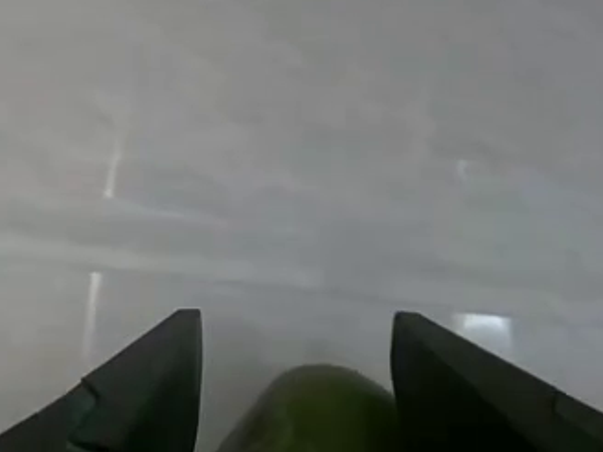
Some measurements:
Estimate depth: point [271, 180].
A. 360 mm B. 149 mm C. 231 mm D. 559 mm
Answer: B
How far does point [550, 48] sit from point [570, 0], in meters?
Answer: 0.017 m.
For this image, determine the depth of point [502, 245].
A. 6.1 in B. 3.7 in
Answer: A
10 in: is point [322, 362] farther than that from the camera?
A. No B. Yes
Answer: A
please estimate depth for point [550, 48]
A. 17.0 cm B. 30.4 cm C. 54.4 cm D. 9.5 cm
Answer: A
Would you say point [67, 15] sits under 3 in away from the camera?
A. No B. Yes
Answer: A
